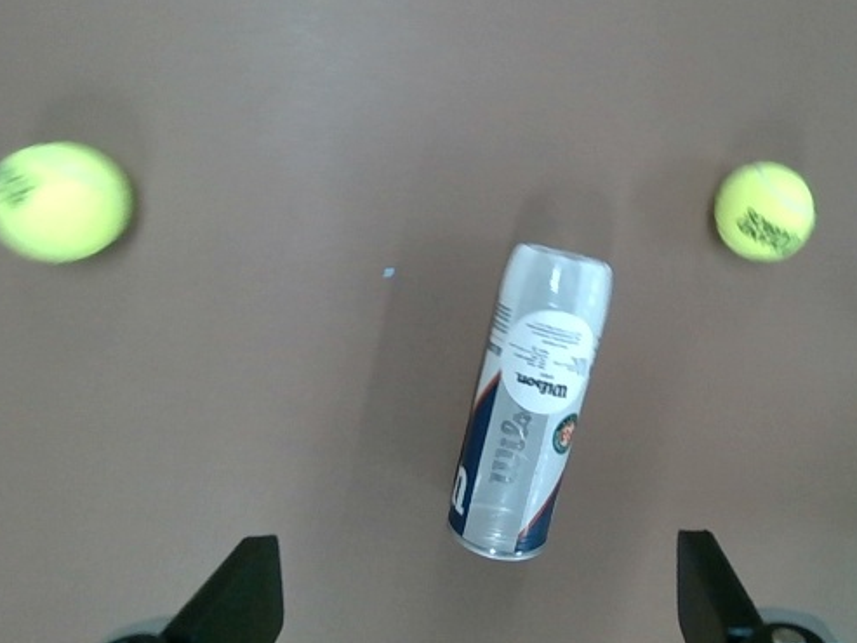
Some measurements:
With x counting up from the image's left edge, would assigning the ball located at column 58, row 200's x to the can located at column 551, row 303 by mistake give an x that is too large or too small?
Too small
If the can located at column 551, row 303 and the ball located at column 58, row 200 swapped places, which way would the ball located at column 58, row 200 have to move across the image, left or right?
Right
